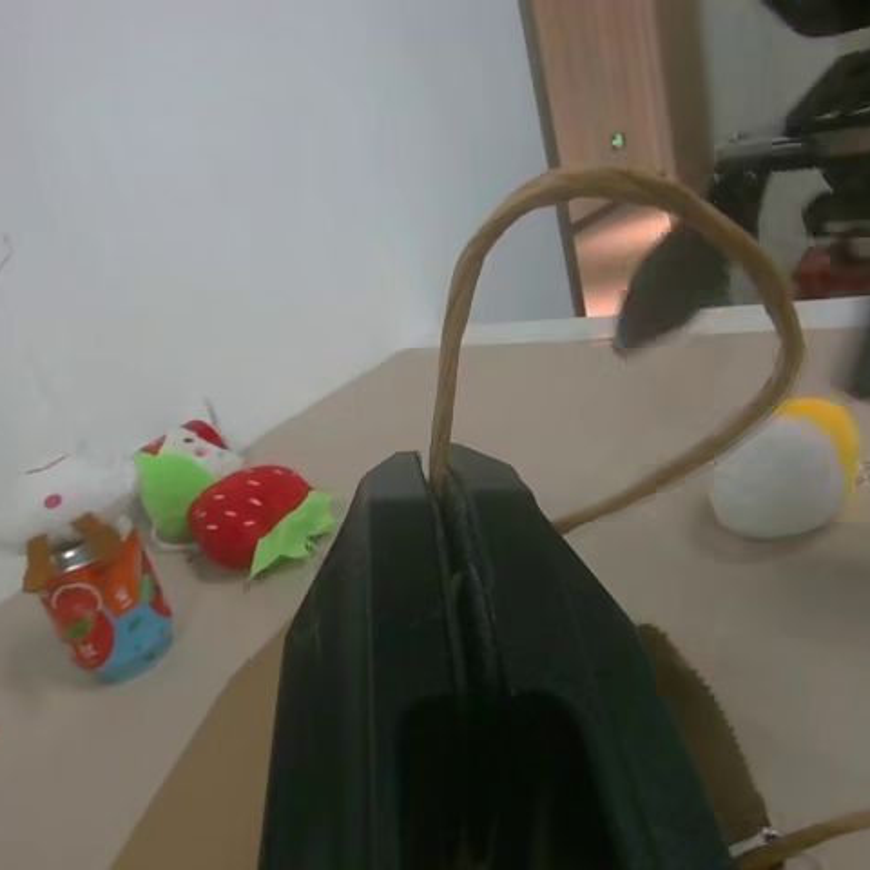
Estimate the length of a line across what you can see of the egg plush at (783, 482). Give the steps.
Real span ≈ 8.4 cm
Opposite edges: (730, 528), (852, 423)
Span in the image = √((852 - 730)² + (528 - 423)²) = 161 px
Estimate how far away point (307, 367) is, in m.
0.775
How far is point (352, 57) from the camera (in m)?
0.811
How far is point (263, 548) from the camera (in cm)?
45.7
